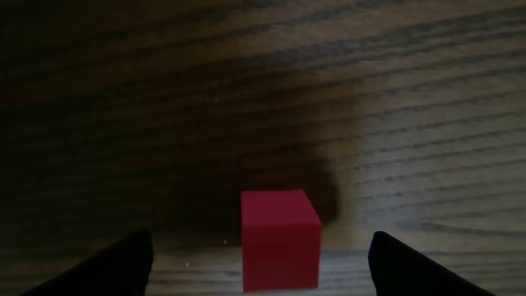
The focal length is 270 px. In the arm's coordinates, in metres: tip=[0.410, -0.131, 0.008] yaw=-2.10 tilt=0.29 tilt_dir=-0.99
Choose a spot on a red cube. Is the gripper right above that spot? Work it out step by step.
Red cube: pixel (280, 241)
Spot straight below the gripper: (257, 247)
Offset right in the image ≈ 0.006 m
Offset up in the image ≈ 0.009 m
Image right, in the arm's axes = (cos(yaw), sin(yaw)) = (cos(-2.10), sin(-2.10)) = (-0.505, -0.863)
Image up, in the arm's axes = (-sin(yaw), cos(yaw)) = (0.863, -0.505)
Move = offset right × image right + offset up × image up = 0.006 × (-0.505, -0.863) + 0.009 × (0.863, -0.505) = (0.005, -0.010) m
Goal = tip + move = (0.410, -0.131) + (0.005, -0.010) = (0.415, -0.141) m
Length of the move = √(0.005² + (-0.010)²) = 0.011 m
Lined up (within 0.02 m)? 0.011 < 0.02, so yes
